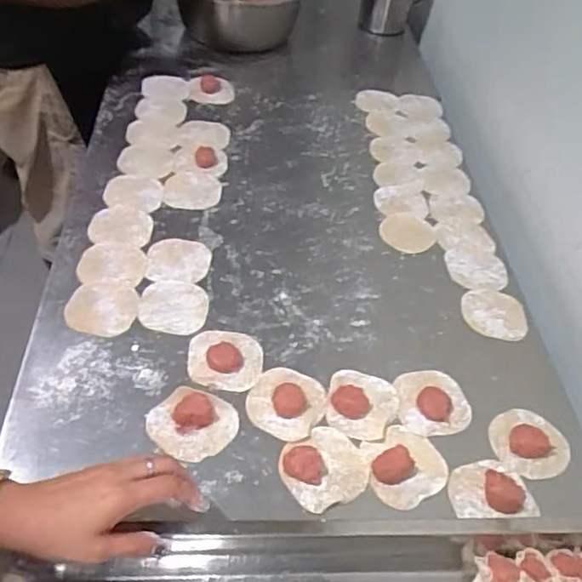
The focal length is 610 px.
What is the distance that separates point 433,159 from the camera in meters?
0.97

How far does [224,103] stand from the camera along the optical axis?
3.357 feet

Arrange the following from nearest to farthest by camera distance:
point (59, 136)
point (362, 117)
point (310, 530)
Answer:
point (310, 530)
point (362, 117)
point (59, 136)

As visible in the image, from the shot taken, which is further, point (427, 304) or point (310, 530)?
point (427, 304)

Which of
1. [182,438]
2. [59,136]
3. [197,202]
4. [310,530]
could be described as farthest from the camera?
[59,136]

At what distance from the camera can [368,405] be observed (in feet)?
2.11

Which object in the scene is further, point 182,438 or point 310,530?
point 182,438

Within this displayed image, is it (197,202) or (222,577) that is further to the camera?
(197,202)

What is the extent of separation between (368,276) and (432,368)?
155mm

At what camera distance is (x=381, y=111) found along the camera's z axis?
107.2cm

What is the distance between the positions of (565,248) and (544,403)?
0.731 feet

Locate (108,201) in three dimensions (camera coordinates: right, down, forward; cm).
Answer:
(-25.5, -12.5, 84.6)

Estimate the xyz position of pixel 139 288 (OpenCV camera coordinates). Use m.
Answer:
(-0.184, -0.004, 0.733)

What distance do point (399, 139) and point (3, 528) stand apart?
31.94 inches

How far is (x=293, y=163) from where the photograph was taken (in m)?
0.93

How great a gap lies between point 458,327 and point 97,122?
24.99 inches

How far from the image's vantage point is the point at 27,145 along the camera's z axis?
1173mm

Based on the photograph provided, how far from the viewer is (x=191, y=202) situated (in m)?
0.86

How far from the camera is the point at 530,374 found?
69.3 cm

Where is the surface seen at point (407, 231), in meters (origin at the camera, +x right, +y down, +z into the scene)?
(0.164, -0.083, 0.849)

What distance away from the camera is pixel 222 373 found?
0.66m

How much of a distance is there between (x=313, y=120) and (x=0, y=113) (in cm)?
59.6

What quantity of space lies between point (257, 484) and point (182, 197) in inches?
17.39
